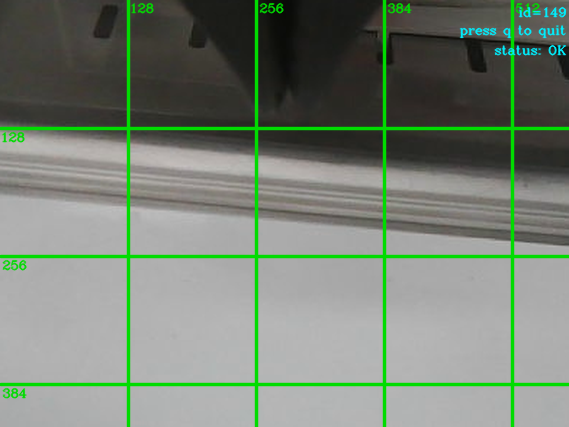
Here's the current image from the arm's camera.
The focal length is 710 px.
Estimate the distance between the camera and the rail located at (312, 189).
19.0 cm
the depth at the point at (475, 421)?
19.6 cm
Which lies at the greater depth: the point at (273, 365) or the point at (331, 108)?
The point at (331, 108)
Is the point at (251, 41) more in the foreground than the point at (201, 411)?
Yes
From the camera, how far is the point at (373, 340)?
19.4 cm
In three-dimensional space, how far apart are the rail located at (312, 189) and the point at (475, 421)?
7.9 cm
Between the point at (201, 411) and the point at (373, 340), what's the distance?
5.2 cm
